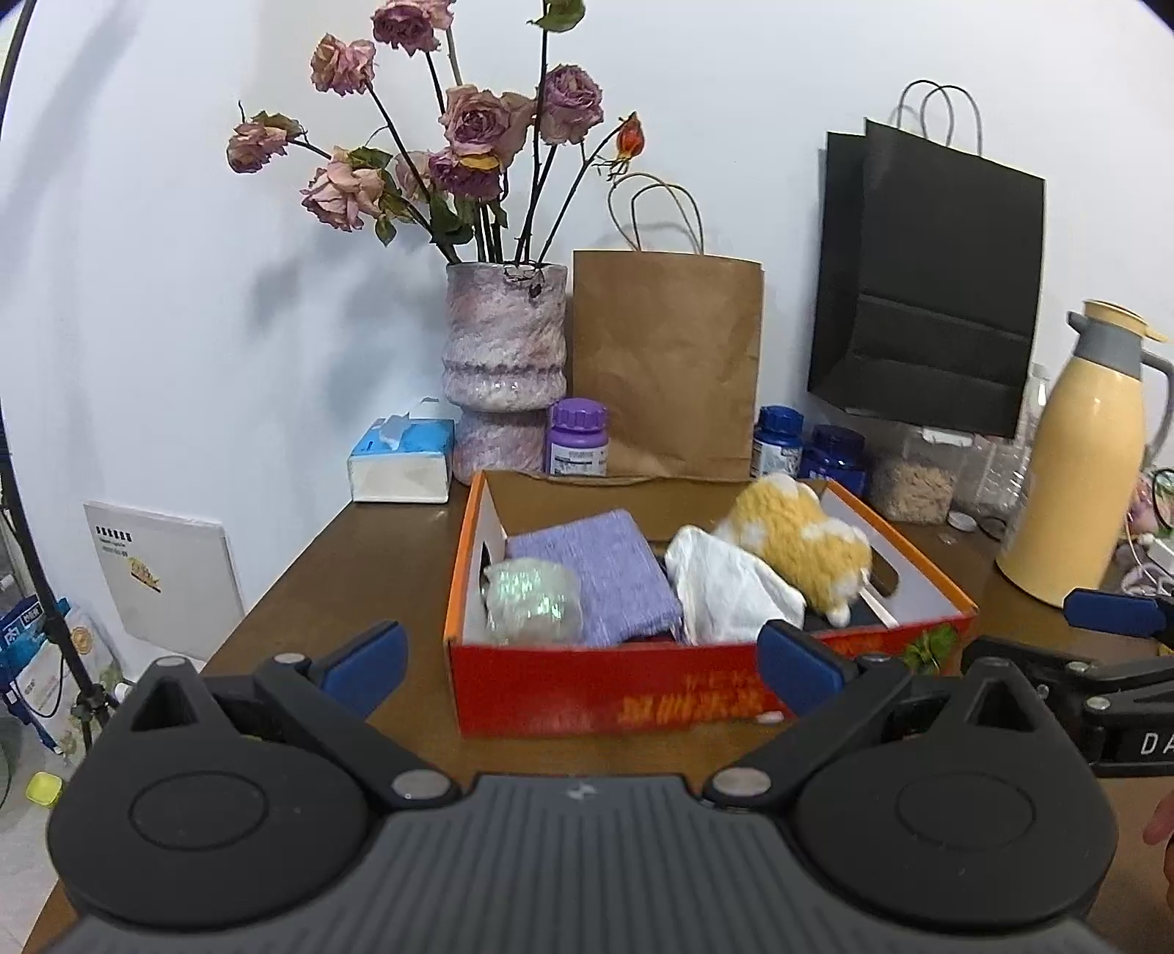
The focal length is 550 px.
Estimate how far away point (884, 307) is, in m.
0.488
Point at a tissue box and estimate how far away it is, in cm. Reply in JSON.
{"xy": [400, 463], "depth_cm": 53.1}
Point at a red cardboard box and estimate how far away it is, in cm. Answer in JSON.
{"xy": [661, 690], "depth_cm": 27.1}
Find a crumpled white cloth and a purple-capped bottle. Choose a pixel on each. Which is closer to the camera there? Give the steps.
Crumpled white cloth: pixel (727, 580), depth: about 32.7 cm
Purple-capped bottle: pixel (578, 437), depth: about 54.7 cm
Comparison: 32.7 < 54.7
Closer: crumpled white cloth
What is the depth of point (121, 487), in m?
0.757
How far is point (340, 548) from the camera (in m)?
0.458
